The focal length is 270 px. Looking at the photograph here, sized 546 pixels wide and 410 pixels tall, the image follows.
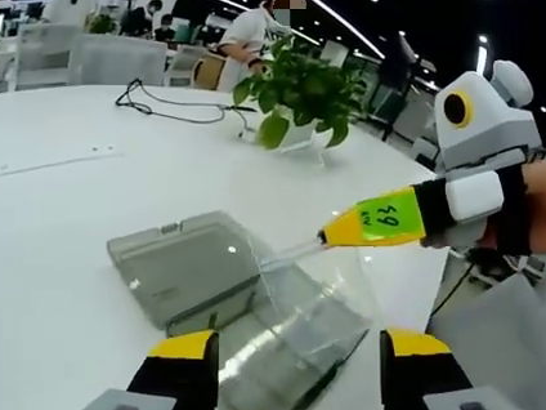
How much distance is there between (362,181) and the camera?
2.552ft

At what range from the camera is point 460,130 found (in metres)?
0.153

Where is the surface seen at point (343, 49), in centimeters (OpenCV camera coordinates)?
(137.0, -320.9, 479.3)

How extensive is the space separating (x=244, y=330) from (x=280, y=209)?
0.258m

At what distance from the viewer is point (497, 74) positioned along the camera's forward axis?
124 mm

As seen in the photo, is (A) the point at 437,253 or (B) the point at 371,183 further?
(B) the point at 371,183

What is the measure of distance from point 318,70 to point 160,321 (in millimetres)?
630

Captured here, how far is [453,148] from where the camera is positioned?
16.7 centimetres

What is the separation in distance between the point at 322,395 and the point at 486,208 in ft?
0.697

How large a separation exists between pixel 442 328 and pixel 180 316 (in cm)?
33.7

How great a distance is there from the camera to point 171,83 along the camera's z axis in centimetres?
255.8

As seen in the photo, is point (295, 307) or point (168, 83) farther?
point (168, 83)

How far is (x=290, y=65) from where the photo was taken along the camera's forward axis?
62.9 centimetres

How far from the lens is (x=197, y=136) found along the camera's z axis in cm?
64.4

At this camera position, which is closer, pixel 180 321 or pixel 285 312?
pixel 180 321

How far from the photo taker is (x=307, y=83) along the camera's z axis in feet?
1.977

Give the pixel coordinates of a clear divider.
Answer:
[310, 299]

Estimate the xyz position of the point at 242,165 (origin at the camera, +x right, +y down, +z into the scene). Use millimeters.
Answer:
(-66, -85, 579)
